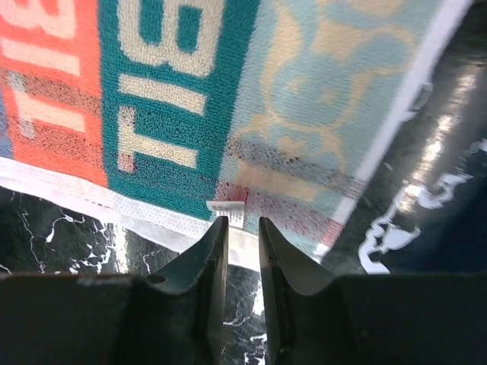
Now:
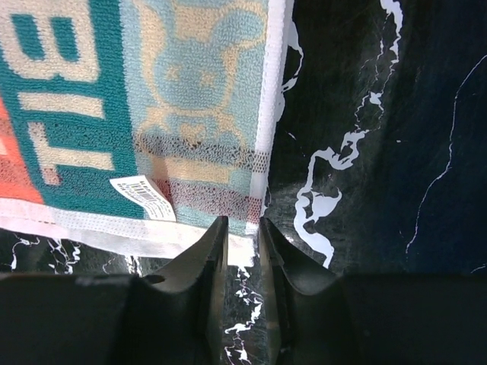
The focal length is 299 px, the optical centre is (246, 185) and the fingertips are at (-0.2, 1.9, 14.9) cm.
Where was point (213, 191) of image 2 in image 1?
[294, 207]
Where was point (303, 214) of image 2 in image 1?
[373, 242]
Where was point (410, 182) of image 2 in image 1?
out of view
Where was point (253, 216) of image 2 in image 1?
[327, 237]
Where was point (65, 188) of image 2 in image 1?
[138, 176]
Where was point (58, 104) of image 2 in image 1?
[157, 92]
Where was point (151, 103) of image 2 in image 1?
[260, 110]
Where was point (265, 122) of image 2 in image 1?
[375, 151]
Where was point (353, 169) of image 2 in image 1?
[441, 211]
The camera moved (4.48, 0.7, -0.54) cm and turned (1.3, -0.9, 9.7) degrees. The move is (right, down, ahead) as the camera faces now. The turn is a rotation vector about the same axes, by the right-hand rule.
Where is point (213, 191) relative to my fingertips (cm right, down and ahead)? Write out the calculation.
In image 1: (294, 207)
Lens distortion: small
Corrected for the turn = (294, 207) rotated by (-1.3, 0.9, -9.7) degrees = (303, 205)
Shift in x = 303 - 213 = 90 px
Pixels from centre = 303 - 246 = 57 px
Depth = (focal length × move right - pixels from centre × move ahead) / shift = (299 × 4.48 - 57 × (-0.54)) / 90 = (1339.52 - (-30.78)) / 90 = 1370.3 / 90 = 15.2 cm
Right of the camera = (x - centre x) × depth / focal length = (213 - 246) × 15.2 / 299 = -1.7 cm
Down from the camera = (y - centre y) × depth / focal length = (191 - 185) × 15.2 / 299 = 0.3 cm
From the fingertips = (right, down, depth) - fingertips = (-1.7, 0.3, 15.2) - (-0.2, 1.9, 14.9) = (-1.5, -1.6, 0.3) cm
If I closed now, would that point be between the fingertips? maybe
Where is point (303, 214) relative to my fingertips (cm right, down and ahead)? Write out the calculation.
In image 1: (373, 242)
Lens distortion: small
Corrected for the turn = (373, 242) rotated by (-1.3, 0.9, -9.7) degrees = (388, 227)
Shift in x = 388 - 303 = 85 px
Pixels from centre = 388 - 246 = 142 px
Depth = (focal length × move right - pixels from centre × move ahead) / shift = (299 × 4.48 - 142 × (-0.54)) / 85 = (1339.52 - (-76.68)) / 85 = 1416.2 / 85 = 16.7 cm
Right of the camera = (x - centre x) × depth / focal length = (303 - 246) × 16.7 / 299 = 3.2 cm
Down from the camera = (y - centre y) × depth / focal length = (214 - 185) × 16.7 / 299 = 1.6 cm
From the fingertips = (right, down, depth) - fingertips = (3.2, 1.6, 16.7) - (-0.2, 1.9, 14.9) = (3.4, -0.3, 1.8) cm
If I closed now, would that point be between the fingertips? maybe
